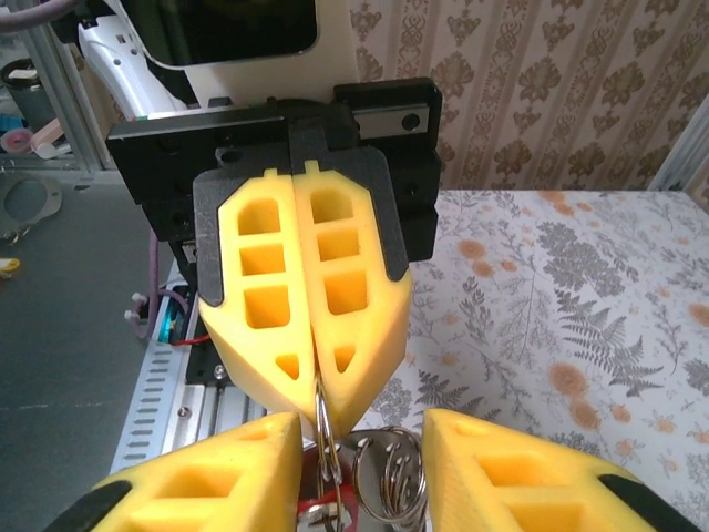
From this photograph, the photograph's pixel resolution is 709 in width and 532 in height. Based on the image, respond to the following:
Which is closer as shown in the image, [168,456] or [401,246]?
[168,456]

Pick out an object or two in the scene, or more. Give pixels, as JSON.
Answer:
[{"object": "keyring", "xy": [321, 439]}, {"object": "keys", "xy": [330, 511]}]

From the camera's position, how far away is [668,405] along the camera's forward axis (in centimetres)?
45.2

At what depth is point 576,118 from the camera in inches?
28.50

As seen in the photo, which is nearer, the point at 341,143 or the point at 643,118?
the point at 341,143

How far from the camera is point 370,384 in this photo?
3.93 inches

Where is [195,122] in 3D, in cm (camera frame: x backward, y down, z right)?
(-12.4, -4.1, -4.7)

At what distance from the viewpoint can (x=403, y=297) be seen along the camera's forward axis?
0.335ft

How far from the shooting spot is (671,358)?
497 mm

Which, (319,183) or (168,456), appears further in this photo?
(319,183)

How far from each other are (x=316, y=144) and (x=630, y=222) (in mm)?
719

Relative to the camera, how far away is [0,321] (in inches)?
18.48

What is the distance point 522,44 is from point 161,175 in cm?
66.0

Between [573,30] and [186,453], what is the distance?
2.464 ft

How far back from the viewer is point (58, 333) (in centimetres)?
46.5

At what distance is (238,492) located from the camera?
0.061 metres

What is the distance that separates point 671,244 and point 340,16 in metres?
0.724

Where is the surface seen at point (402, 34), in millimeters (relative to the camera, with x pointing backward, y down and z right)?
(-611, -328, 64)
